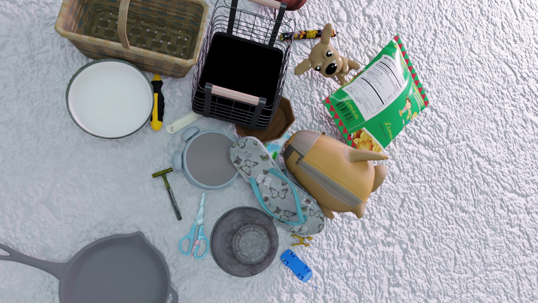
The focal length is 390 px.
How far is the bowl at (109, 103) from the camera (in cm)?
74.1
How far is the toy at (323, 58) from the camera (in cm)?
86.4
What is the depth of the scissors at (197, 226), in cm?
78.5
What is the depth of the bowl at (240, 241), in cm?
77.7
